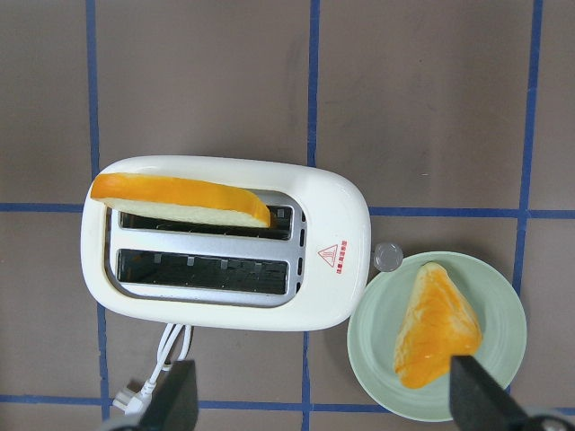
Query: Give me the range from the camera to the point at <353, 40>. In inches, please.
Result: Somewhere near 17.7 in.
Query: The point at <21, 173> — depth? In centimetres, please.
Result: The point at <21, 173> sits about 47.4 cm away.
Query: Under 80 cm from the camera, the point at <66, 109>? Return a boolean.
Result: true
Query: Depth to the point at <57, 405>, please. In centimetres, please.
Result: Close to 50.9 cm.
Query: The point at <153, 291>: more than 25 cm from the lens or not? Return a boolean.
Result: true
